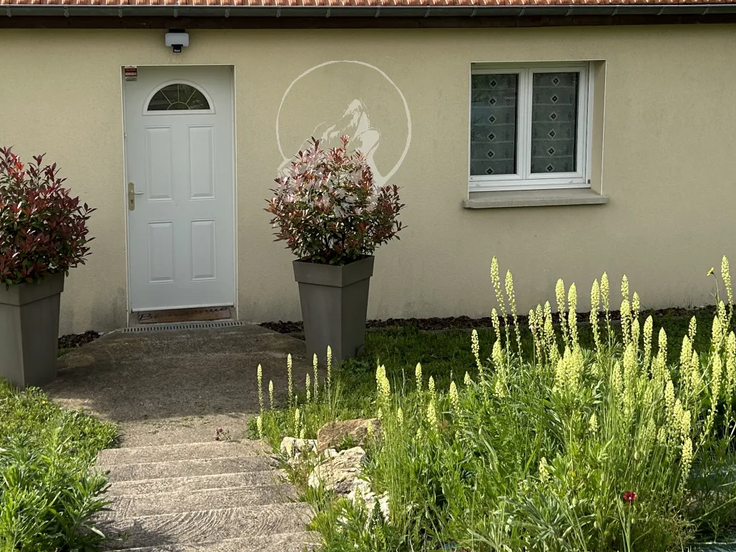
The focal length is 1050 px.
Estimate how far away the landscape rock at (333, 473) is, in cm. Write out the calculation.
Endpoints: (308, 474), (361, 473)
True size ≈ 25.8 cm
Apparent size = √((361 − 308)² + (474 − 473)²) = 53 px
Depth = focal length × true size / apparent size = 1050 × 25.8 / 53 = 511.1 cm
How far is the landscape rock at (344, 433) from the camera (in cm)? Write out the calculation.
Endpoints: (315, 438), (377, 429)
True size ≈ 34.7 cm
Apparent size = √((377 − 315)² + (438 − 429)²) = 63 px
Depth = focal length × true size / apparent size = 1050 × 34.7 / 63 = 578.3 cm
